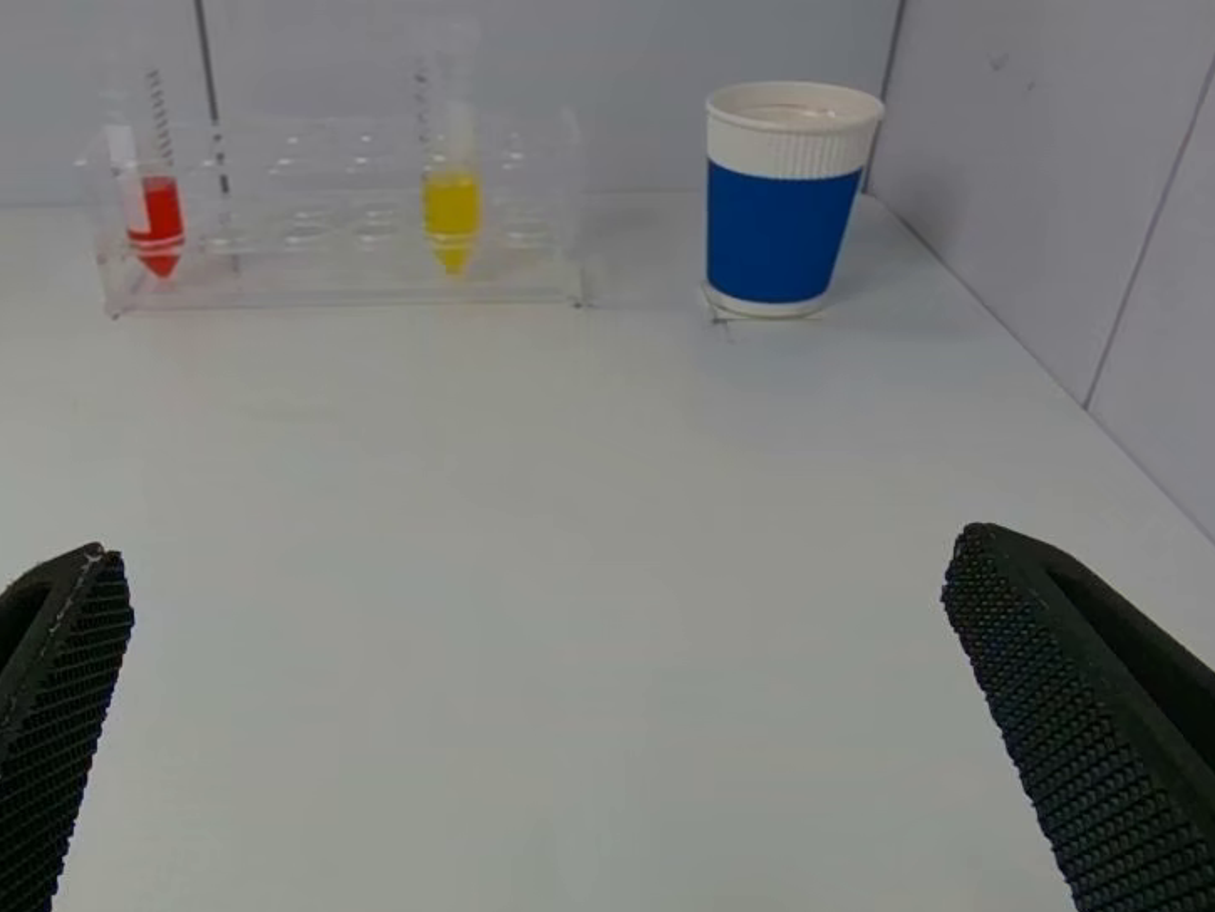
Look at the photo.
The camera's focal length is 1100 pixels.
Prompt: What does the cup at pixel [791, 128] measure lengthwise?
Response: 10.9 cm

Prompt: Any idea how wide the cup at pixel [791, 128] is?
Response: 6.3 cm

